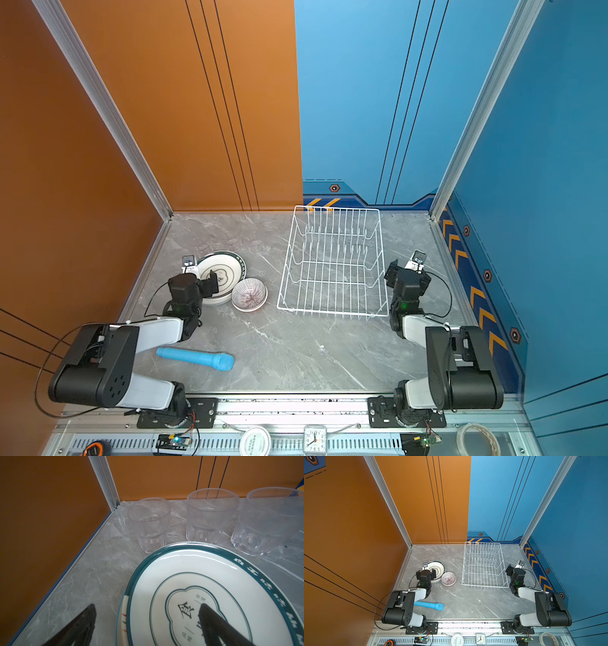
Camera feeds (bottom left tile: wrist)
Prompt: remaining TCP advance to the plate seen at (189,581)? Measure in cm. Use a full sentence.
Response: Depth-wise, along the approach, the plate seen at (189,581) lies in front of the fingers by 6.5cm.

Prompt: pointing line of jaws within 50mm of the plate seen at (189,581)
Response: No

